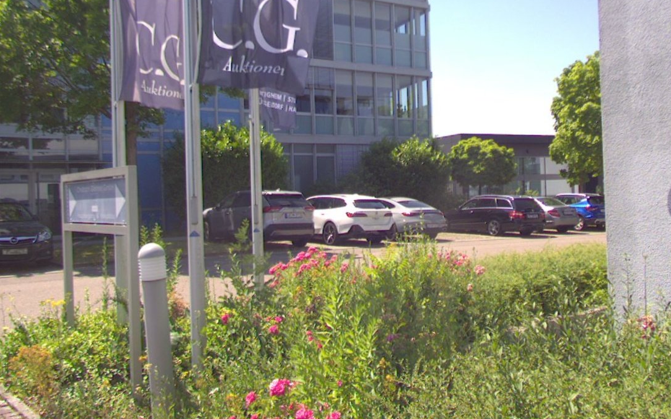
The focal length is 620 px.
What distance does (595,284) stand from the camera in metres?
9.33

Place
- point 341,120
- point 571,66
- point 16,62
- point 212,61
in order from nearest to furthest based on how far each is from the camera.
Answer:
point 212,61 < point 16,62 < point 341,120 < point 571,66

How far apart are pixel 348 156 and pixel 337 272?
23.9 meters

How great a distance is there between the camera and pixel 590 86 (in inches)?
1084

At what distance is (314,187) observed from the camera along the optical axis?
29.6m

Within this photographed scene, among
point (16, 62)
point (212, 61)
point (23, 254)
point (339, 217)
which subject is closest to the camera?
point (212, 61)

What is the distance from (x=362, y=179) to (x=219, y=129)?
7.30m

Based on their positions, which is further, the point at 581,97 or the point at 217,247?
the point at 581,97

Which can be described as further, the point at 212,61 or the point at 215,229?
the point at 215,229

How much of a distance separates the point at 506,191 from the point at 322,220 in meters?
15.9

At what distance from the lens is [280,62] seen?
508 cm

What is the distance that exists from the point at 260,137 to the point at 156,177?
65.2 feet

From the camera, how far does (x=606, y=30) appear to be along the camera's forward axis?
615cm

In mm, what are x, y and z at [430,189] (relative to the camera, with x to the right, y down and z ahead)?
(4319, -915, 27607)

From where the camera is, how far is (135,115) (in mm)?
17307

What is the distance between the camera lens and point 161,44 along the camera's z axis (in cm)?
625

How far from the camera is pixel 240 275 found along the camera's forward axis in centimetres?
1278

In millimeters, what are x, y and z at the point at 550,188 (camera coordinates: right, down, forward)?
(22068, -2089, 61956)

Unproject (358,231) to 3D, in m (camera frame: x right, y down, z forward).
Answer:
(0.68, 0.60, 17.96)

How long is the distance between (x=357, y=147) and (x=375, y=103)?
2.52 m

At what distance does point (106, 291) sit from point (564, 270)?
743 cm

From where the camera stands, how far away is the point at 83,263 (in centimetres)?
1378

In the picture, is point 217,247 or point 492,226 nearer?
point 217,247
